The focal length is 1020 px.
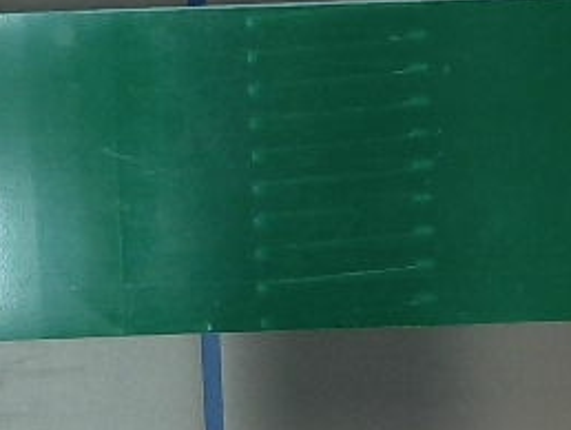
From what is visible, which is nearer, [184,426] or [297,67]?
[297,67]

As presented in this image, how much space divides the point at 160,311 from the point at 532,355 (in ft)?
0.685

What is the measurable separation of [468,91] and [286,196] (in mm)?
96

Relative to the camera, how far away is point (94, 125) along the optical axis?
0.462 m

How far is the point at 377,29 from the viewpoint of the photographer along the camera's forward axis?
467mm

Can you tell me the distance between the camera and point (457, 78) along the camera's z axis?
472mm

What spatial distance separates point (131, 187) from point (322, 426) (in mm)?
178

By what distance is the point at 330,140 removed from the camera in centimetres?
47.1

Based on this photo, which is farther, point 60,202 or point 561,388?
point 561,388

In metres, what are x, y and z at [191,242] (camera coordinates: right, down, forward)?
(-0.043, 0.013, 0.471)

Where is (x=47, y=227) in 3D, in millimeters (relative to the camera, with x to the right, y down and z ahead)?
(-109, 6, 465)

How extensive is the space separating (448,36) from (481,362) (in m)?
0.184

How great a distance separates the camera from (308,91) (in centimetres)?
46.8

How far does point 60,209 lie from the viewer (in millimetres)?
465

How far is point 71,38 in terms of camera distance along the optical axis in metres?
0.457

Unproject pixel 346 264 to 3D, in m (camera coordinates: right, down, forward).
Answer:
(0.028, 0.023, 0.478)

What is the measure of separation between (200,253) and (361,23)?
0.423ft

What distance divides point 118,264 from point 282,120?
3.95 inches

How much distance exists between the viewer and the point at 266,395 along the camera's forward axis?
55.2cm

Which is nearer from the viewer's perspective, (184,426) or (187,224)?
(187,224)

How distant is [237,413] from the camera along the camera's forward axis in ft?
1.812
